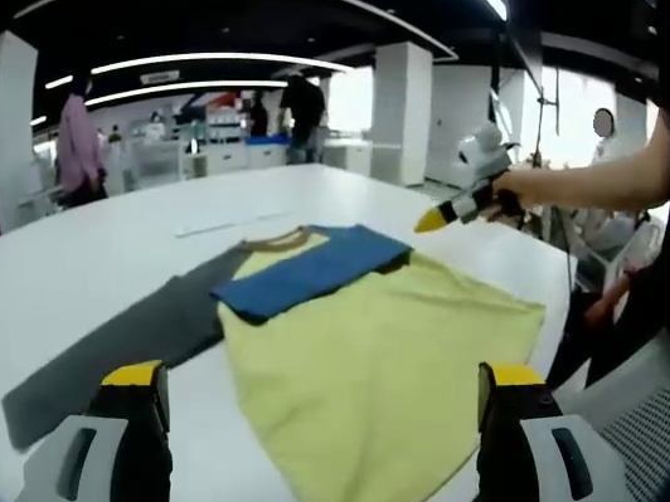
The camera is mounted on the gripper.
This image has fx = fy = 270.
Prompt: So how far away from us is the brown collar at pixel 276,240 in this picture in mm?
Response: 439

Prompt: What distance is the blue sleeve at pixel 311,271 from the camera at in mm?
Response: 356

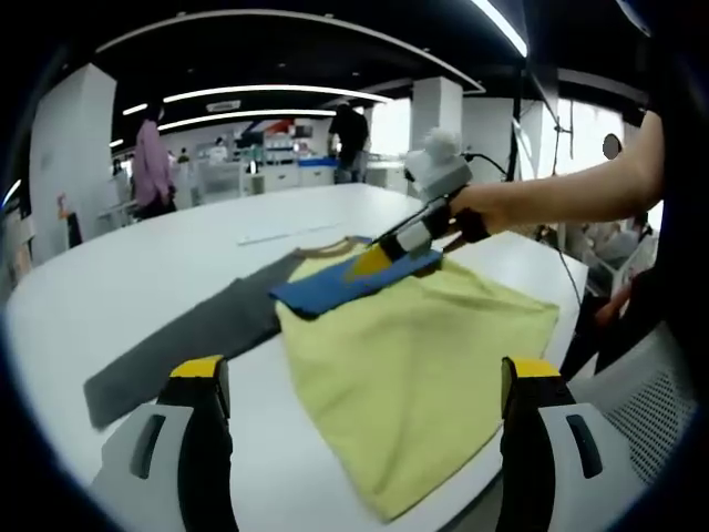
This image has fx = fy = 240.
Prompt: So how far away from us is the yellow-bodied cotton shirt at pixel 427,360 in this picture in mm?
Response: 223

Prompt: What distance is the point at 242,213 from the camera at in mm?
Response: 705

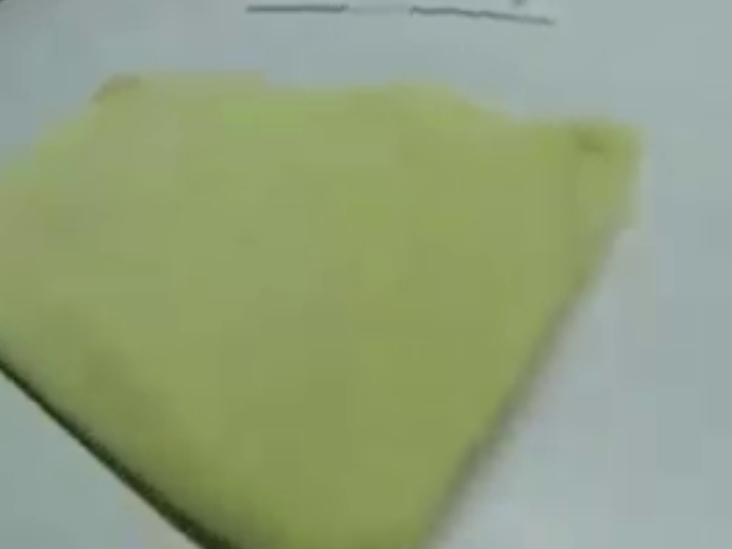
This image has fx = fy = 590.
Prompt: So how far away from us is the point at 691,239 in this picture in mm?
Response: 193

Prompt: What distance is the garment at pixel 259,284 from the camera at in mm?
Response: 203

